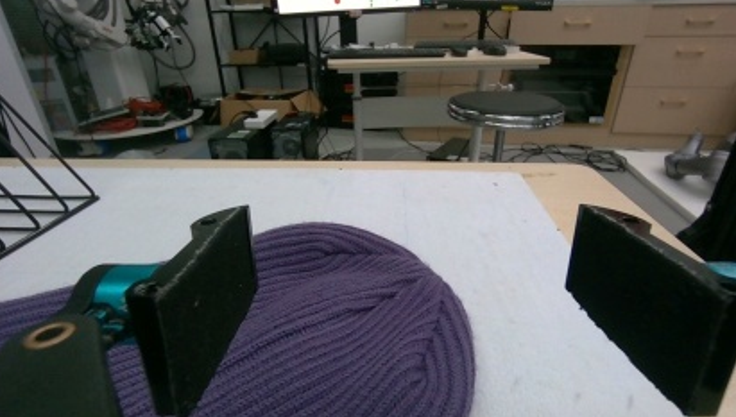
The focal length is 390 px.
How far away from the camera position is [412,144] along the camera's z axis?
8.697 ft

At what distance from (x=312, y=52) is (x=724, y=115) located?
9.087ft

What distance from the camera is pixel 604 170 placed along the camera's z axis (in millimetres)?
2151

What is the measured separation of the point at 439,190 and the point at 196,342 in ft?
1.083

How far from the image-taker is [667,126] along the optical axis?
7.770ft

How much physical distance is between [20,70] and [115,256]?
251.8 centimetres

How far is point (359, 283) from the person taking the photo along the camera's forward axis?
0.722 ft

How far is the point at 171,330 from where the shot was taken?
0.212 ft

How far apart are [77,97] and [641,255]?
335.9 centimetres

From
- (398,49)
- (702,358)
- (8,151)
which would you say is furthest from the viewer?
(398,49)

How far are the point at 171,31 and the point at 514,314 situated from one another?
3.195 metres

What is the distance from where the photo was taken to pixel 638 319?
77 mm

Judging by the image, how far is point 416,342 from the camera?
0.598 ft

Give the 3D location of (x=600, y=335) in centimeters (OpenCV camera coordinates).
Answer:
(12.8, 7.0, 21.1)

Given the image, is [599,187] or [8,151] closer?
[599,187]

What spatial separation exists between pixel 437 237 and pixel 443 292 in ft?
0.319

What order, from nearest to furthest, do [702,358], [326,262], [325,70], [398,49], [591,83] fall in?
[702,358]
[326,262]
[398,49]
[591,83]
[325,70]

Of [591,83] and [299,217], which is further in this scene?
[591,83]

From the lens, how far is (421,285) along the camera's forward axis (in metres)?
0.217

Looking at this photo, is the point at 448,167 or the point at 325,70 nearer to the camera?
the point at 448,167

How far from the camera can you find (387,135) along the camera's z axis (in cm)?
286.5

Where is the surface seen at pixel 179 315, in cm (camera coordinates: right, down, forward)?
(-3.3, 1.9, 6.7)

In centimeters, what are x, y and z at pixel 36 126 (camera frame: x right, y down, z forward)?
(-183.3, -45.6, 215.2)
